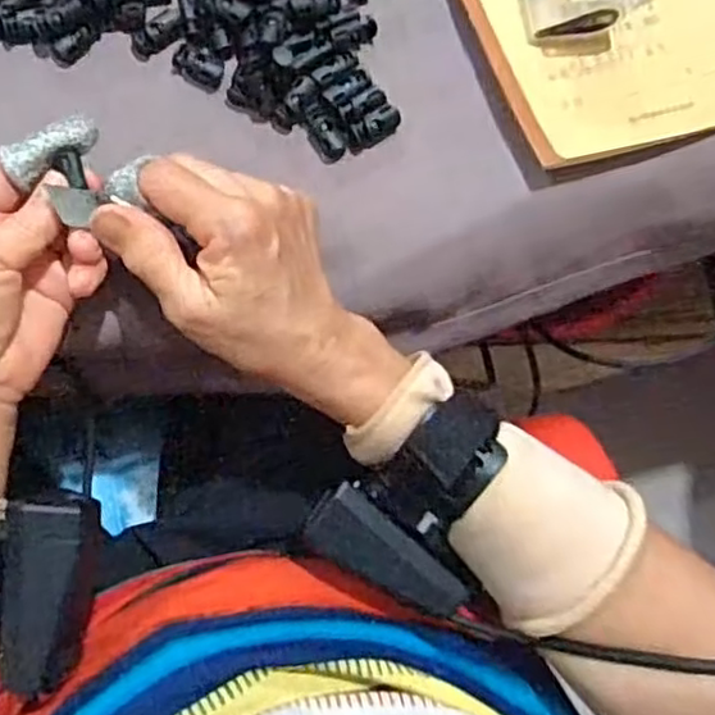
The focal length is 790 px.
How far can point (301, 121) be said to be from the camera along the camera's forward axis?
39.2 centimetres

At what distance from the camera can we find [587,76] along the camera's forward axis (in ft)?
1.376

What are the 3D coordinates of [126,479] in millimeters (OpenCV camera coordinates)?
(-148, 77, 495)

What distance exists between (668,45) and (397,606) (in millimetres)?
314

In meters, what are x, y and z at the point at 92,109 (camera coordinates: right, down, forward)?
(-0.136, -0.128, 0.378)

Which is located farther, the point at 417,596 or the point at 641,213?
the point at 641,213

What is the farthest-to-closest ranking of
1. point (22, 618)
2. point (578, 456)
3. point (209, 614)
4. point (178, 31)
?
1. point (578, 456)
2. point (178, 31)
3. point (209, 614)
4. point (22, 618)

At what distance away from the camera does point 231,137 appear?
1.278 ft

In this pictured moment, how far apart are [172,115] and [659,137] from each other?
24.4 cm

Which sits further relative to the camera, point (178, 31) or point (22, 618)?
point (178, 31)

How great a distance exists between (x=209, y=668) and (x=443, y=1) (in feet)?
1.132

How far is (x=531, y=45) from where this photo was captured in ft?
1.361

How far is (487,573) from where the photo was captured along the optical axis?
0.368 meters

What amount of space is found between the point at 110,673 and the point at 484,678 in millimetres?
157

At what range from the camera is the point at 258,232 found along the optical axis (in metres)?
0.318

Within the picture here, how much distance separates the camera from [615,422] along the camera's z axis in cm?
113.1

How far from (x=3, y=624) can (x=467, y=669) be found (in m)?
0.192

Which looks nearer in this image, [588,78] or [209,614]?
[209,614]

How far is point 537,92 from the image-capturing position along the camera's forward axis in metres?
0.407

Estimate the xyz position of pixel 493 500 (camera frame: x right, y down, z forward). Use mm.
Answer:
(53, 57, 353)

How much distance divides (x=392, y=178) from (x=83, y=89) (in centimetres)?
16.7

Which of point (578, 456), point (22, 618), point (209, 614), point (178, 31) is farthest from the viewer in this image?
point (578, 456)

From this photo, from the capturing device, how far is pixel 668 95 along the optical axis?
1.389 feet
